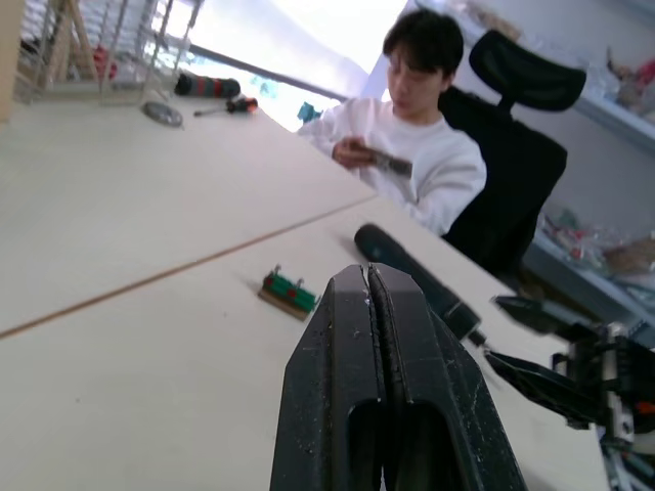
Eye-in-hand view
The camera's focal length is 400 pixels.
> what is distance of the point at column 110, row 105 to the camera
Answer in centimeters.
44.7 centimeters.
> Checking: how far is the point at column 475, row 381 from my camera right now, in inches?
2.5 inches.
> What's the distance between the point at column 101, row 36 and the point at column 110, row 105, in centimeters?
7.8 centimeters.
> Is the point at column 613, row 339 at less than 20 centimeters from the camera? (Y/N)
N.
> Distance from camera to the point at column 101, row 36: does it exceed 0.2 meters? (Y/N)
Y.
